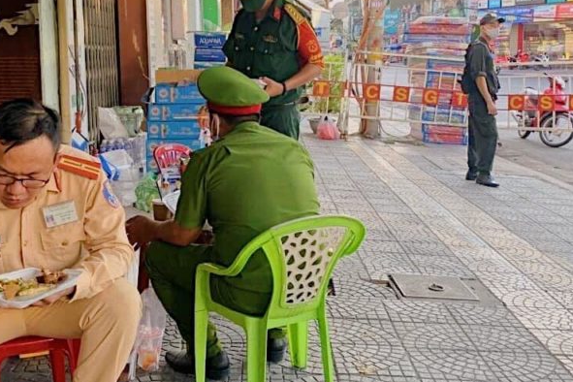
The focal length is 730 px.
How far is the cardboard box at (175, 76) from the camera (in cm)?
574.2
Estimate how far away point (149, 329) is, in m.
3.324
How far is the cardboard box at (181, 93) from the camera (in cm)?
564.8
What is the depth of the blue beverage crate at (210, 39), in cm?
765.6
